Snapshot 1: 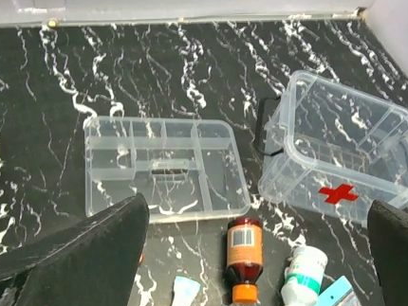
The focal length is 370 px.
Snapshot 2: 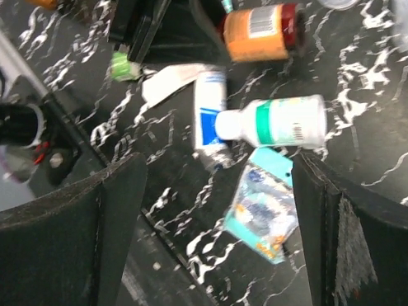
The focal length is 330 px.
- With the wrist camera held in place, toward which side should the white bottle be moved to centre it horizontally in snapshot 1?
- Left.
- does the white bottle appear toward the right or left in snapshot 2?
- Right.
